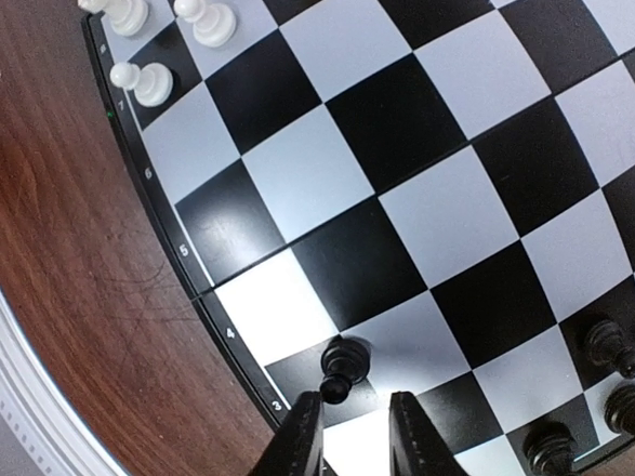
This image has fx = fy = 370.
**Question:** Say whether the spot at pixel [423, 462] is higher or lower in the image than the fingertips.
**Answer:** Lower

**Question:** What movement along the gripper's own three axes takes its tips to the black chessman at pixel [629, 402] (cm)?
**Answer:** right by 10; down by 1; back by 1

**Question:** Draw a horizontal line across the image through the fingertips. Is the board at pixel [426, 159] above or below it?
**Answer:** Above

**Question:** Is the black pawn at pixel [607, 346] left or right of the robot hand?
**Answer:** right

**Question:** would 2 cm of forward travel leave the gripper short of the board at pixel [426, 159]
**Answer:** Yes

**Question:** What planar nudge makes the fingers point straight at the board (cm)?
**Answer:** right by 2; up by 6

